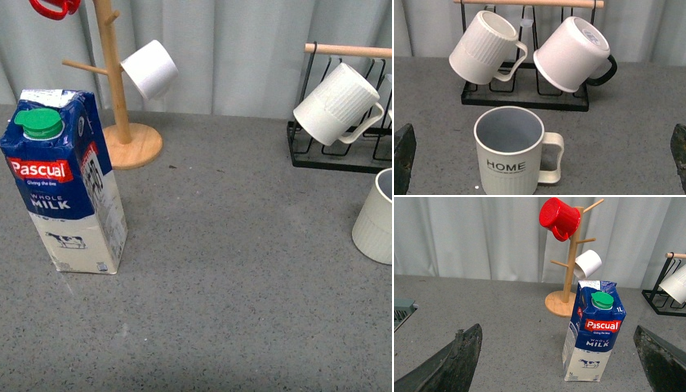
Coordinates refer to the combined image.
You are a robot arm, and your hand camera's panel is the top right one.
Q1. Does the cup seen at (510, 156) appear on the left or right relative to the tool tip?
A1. Left

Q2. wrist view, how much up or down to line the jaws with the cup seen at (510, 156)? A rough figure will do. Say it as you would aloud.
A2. Down nineteen centimetres

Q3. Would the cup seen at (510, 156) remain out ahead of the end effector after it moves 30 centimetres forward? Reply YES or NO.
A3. NO

